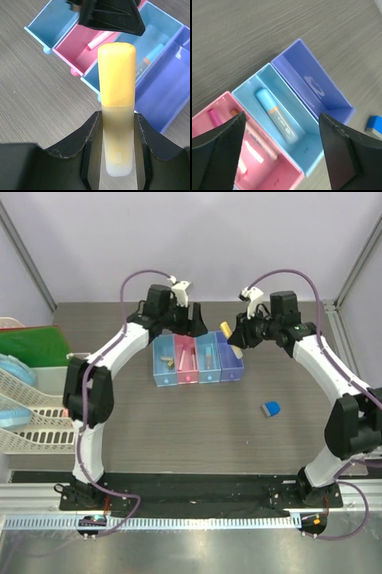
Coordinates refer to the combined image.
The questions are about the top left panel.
<question>How wide is the yellow stick located at (117, 99) from the gripper's point of view in inches? Number only.</question>
<answer>0.9</answer>
<question>For this image, determine the depth of the yellow stick located at (117, 99). Report lengths in inches. Number only.</question>
<answer>4.9</answer>
